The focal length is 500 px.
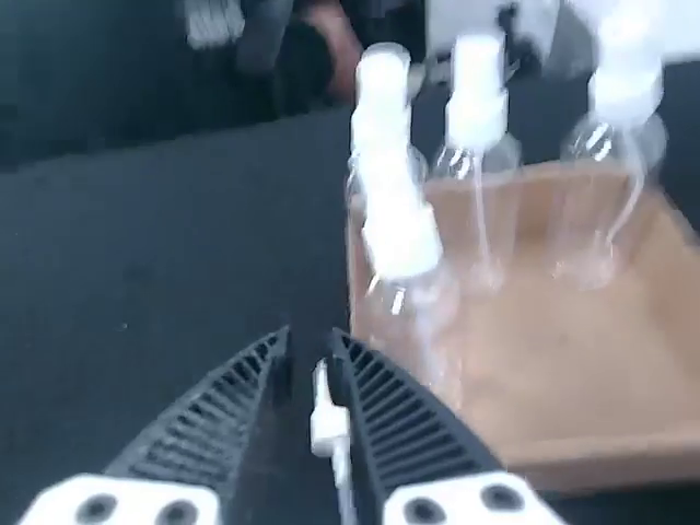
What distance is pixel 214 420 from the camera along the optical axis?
92mm

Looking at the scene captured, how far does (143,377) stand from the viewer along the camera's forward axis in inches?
11.33

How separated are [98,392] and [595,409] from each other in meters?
0.265

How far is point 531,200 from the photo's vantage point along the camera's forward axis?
27.7 cm

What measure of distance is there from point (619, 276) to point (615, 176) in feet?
0.191

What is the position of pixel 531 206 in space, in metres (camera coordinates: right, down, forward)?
(0.105, -0.028, 0.279)

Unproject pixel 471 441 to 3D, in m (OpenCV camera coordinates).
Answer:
(0.023, 0.032, 0.087)

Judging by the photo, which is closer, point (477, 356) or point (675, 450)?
point (675, 450)

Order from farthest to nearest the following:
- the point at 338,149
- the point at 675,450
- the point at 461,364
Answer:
1. the point at 338,149
2. the point at 461,364
3. the point at 675,450

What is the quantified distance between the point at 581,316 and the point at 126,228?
1.004 feet

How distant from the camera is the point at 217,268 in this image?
322 mm

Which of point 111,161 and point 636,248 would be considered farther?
point 111,161

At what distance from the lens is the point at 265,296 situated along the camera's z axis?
0.985ft

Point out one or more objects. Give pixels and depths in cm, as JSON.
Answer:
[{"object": "cardboard box", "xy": [526, 361], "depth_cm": 24.7}]

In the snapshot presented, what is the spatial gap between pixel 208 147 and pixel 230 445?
1.125ft

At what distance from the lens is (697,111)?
0.312 m

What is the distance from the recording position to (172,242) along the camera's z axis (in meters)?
0.346

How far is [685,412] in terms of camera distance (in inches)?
8.69
